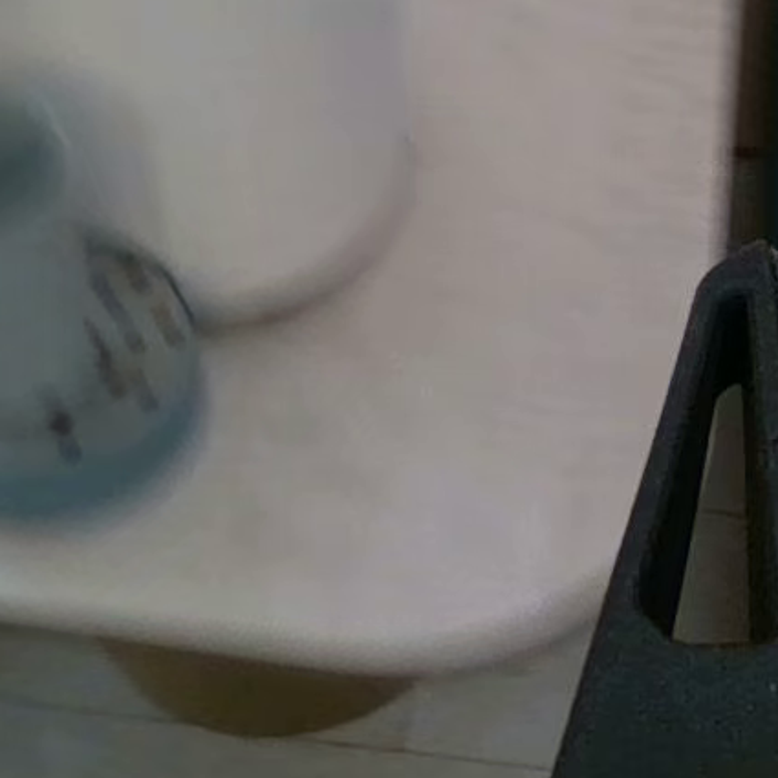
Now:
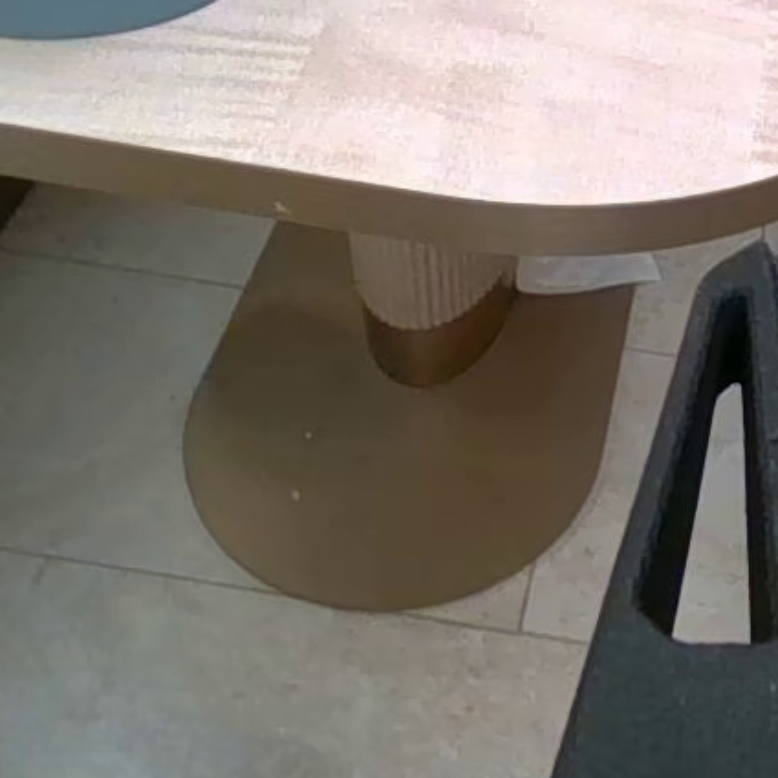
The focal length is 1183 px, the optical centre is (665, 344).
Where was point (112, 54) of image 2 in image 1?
[96, 545]
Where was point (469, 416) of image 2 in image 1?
hidden
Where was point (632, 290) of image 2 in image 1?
hidden
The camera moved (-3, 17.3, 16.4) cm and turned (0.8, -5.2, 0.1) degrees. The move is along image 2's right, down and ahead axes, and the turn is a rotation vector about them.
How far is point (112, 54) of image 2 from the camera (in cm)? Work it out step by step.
Match in image 1: (96, 545)
Lens distortion: small
Without the rotation = (96, 545) rotated by (-0.8, 5.2, -0.1) degrees = (222, 555)
Parallax in y = 555 - 54 = 501 px
Pixels from centre = 555 - 344 = 211 px
Depth = (focal length * move down - pixels from centre * move ahead) / parallax = (1183 * 17.3 - 211 * 16.4) / 501 = (20465.9 - 3460.4) / 501 = 17005.5 / 501 = 33.9 cm
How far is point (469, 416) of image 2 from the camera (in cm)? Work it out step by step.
Match in image 1: hidden, so can't triangulate
Depth: about 116.1 cm
